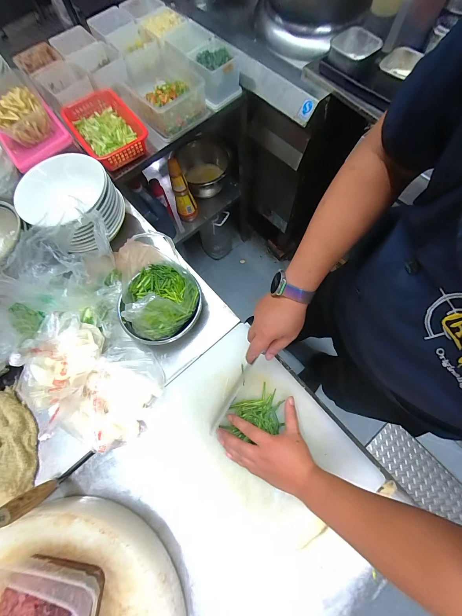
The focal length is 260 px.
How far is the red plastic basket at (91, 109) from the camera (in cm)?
70.9
